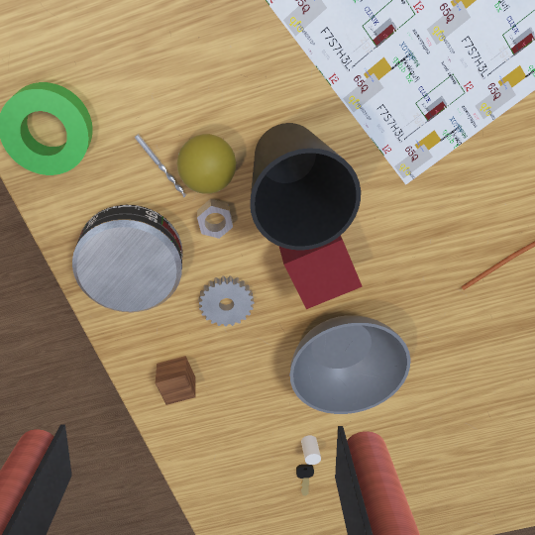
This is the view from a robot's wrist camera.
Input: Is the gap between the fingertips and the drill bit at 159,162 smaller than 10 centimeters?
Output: no
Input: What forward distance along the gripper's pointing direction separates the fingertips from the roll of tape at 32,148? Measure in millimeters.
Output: 300 millimeters
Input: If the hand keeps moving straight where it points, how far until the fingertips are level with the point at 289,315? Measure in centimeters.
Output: 36.7 centimeters
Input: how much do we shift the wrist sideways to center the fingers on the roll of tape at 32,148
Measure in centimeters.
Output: 14.4 centimeters to the left
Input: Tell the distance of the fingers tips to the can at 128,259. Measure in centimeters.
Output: 32.0 centimeters
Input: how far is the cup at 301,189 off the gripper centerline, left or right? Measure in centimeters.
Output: 5.1 centimeters to the right
